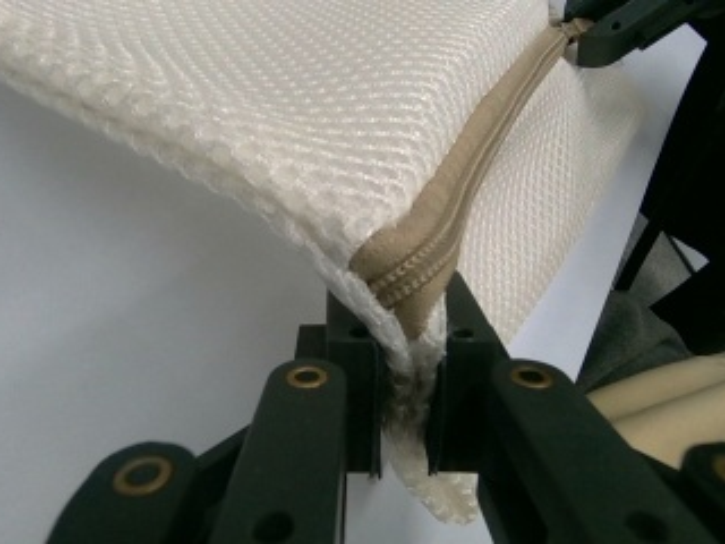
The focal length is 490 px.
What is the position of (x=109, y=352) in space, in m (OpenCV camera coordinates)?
(-0.054, 0.017, 0.102)

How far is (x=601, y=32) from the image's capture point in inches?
8.00

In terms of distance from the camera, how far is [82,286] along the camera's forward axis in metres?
0.105

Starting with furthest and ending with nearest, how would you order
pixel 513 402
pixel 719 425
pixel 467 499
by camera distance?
pixel 719 425 > pixel 467 499 > pixel 513 402

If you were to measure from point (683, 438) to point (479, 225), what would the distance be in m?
0.146

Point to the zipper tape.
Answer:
(461,193)

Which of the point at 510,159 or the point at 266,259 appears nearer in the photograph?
the point at 266,259

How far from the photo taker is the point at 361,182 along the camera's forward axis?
0.086m

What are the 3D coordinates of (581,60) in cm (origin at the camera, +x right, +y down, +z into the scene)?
(9.4, -9.2, 21.6)

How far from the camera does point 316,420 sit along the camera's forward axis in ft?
0.199

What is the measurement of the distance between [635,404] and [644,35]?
17.1 centimetres

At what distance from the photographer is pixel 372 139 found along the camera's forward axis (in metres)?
0.096

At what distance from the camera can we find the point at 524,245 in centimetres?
17.0

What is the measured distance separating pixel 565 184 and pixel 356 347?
15.2 centimetres

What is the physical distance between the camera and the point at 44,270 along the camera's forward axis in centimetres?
10.3

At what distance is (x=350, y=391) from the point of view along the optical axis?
7.7 cm

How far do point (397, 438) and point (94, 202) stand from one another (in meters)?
0.088

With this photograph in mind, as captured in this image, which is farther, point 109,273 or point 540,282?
point 540,282
